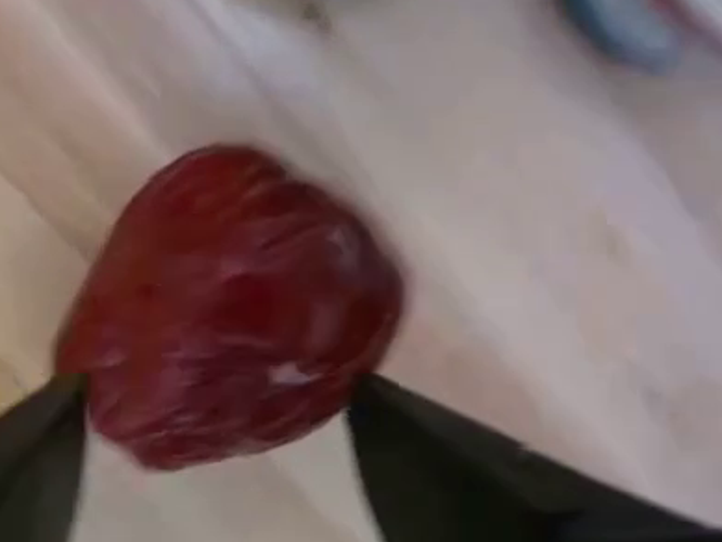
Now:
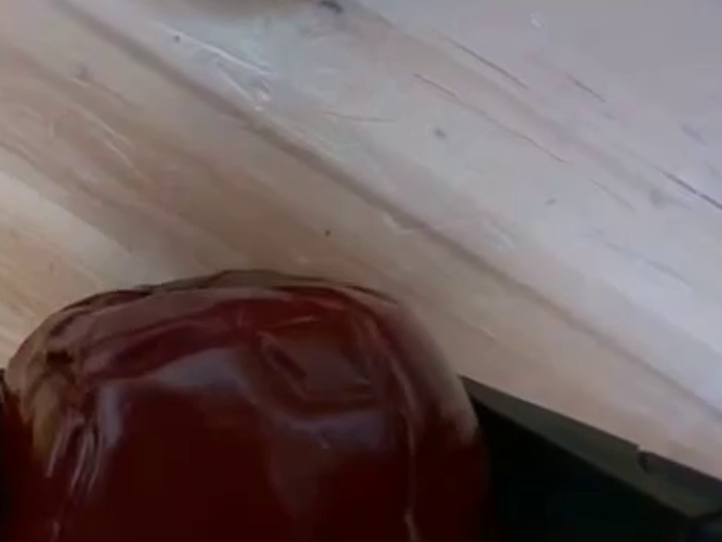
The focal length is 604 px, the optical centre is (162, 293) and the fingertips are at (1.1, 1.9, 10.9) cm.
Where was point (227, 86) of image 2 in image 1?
[252, 55]
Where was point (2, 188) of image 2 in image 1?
[90, 76]
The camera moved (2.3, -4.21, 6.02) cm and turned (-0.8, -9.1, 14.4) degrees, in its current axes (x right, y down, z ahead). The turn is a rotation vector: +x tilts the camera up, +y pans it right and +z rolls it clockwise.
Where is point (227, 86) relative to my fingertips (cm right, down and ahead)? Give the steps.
Same point in image 1: (252, 55)
Lens distortion: small
Corrected for the turn = (252, 55) rotated by (0.8, 9.1, -14.4) degrees = (287, 10)
Parallax in y = 10 - 86 = -76 px
Pixels from centre = 10 - 293 = -283 px
Depth = (focal length × move down - pixels from centre × move ahead) / parallax = (604 × (-4.21) - (-283) × 6.02) / (-76) = (-2542.84 - (-1703.66)) / (-76) = -839.18 / (-76) = 11.0 cm
Right of the camera = (x - centre x) × depth / focal length = (227 - 162) × 11.0 / 604 = 1.2 cm
Down from the camera = (y - centre y) × depth / focal length = (86 - 293) × 11.0 / 604 = -3.8 cm
Offset = (right, down, depth) - fingertips = (1.2, -3.8, 11.0) - (1.1, 1.9, 10.9) = (0.1, -5.7, 0.1) cm
Between the fingers? no
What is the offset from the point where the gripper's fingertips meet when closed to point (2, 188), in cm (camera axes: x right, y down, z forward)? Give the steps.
Same point in image 1: (90, 76)
Lens distortion: small
Corrected for the turn = (90, 76) rotated by (0.8, 9.1, -14.4) degrees = (133, 82)
Parallax in x = 133 - 2 = 131 px
Pixels from centre = 133 - 162 = -29 px
Depth = (focal length × move right - pixels from centre × move ahead) / parallax = (604 × 2.3 - (-29) × 6.02) / 131 = (1389.2 - (-174.58)) / 131 = 1563.78 / 131 = 11.9 cm
Right of the camera = (x - centre x) × depth / focal length = (2 - 162) × 11.9 / 604 = -3.2 cm
Down from the camera = (y - centre y) × depth / focal length = (188 - 293) × 11.9 / 604 = -2.1 cm
Offset = (right, down, depth) - fingertips = (-3.2, -2.1, 11.9) - (1.1, 1.9, 10.9) = (-4.3, -4.0, 1.0) cm
Between the fingers? no
